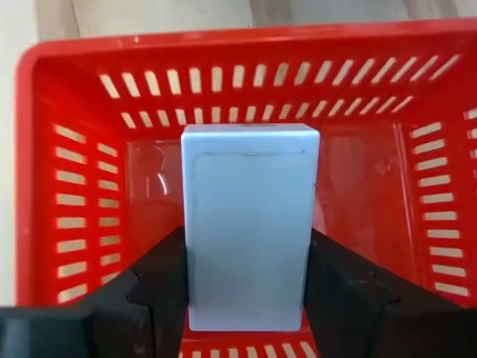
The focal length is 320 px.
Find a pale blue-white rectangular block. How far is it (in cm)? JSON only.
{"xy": [248, 228], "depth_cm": 8.3}
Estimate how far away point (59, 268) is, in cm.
9.1
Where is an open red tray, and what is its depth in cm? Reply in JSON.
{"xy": [73, 199], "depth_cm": 9.7}
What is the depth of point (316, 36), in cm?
8.3
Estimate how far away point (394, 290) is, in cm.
6.4
